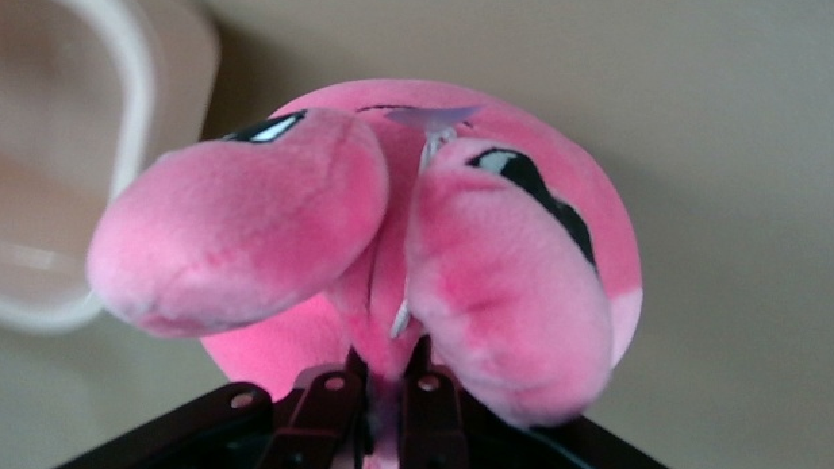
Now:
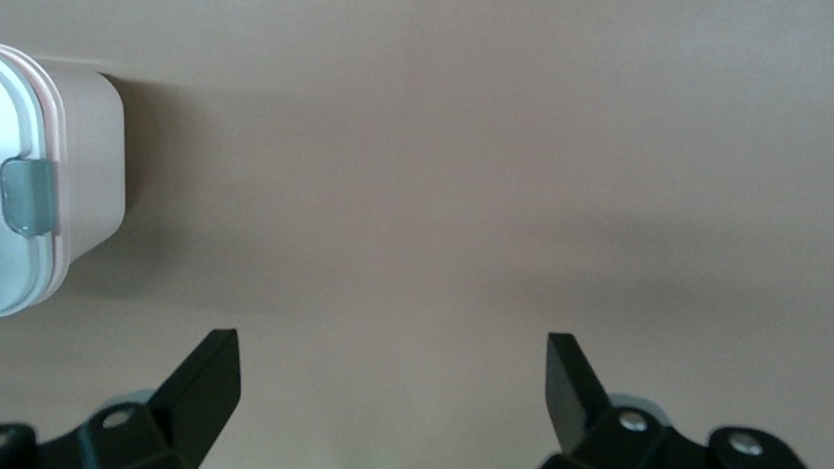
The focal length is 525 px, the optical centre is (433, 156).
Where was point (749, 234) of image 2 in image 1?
out of view
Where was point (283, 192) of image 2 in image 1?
hidden
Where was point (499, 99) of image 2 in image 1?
[706, 191]
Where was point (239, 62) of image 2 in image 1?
[392, 42]
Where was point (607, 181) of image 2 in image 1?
[785, 318]
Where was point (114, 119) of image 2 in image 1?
[206, 76]
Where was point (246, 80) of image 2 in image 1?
[393, 68]
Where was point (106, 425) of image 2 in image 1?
on the gripper
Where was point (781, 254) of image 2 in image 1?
out of view
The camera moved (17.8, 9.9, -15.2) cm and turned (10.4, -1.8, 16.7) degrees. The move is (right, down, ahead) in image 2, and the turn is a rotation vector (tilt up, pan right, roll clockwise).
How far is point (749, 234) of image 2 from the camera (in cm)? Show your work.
Match in image 1: out of view, so can't triangulate
Depth by eye ≈ 59.1 cm
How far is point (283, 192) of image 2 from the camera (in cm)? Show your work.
Match in image 1: hidden, so can't triangulate
Depth by eye ≈ 59.3 cm
